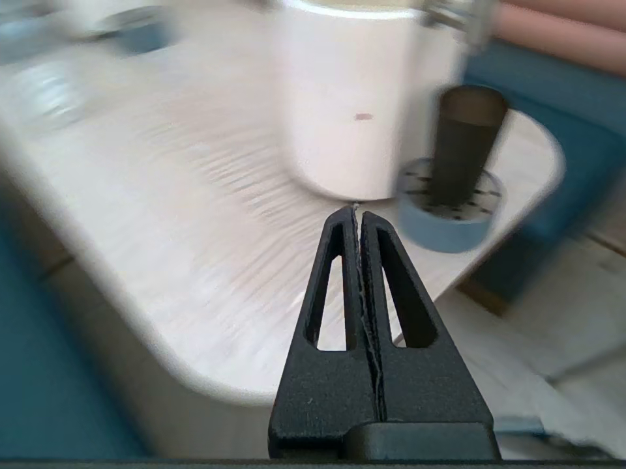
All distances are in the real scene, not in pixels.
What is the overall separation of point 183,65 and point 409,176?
610 mm

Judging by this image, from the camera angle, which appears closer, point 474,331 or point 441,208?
point 441,208

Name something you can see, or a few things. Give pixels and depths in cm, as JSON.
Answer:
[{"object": "cup", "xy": [463, 143], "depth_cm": 42.6}]

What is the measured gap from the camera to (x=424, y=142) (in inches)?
20.08

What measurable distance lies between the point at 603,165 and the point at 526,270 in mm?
353

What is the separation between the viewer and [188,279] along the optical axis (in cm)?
49.5

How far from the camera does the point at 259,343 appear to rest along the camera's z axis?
43.4 centimetres

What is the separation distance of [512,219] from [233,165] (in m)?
0.406

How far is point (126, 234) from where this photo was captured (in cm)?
55.0

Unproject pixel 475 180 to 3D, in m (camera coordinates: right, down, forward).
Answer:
(0.176, -0.059, 0.462)

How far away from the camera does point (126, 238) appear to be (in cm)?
54.6

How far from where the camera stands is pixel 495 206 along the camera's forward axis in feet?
1.634

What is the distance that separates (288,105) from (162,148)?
26.4 centimetres

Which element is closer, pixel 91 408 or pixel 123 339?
pixel 91 408

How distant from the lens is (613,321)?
1240 millimetres

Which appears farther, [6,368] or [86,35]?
[86,35]

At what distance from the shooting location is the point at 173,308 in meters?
0.466

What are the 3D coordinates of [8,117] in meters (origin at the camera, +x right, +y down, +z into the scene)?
(-0.553, -0.212, 0.771)
